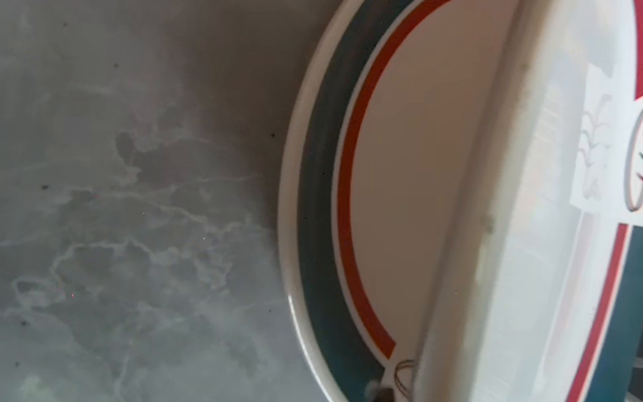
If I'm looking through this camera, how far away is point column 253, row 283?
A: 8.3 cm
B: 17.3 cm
B: 17.3 cm
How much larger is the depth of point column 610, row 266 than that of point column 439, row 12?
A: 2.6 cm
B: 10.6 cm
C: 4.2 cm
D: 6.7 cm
A: 2.6 cm
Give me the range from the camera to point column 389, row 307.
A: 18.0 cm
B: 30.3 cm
A: 18.0 cm
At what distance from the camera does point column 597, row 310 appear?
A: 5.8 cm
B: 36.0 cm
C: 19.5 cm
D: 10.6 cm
C: 19.5 cm
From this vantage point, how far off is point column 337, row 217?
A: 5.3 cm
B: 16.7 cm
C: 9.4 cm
B: 16.7 cm
